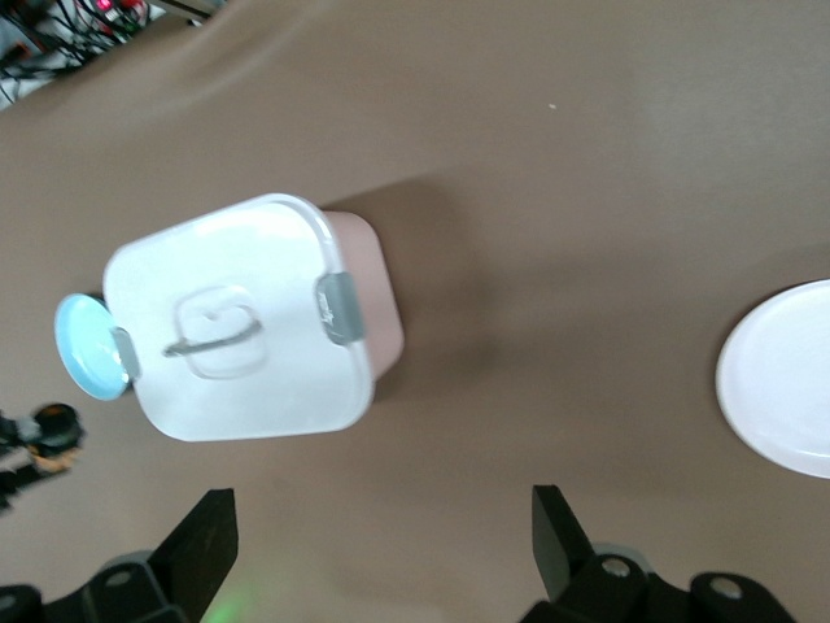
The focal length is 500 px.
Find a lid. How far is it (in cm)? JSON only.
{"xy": [773, 366], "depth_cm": 45.8}
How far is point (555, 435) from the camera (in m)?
0.57
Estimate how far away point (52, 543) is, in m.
1.10
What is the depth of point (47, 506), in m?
1.07
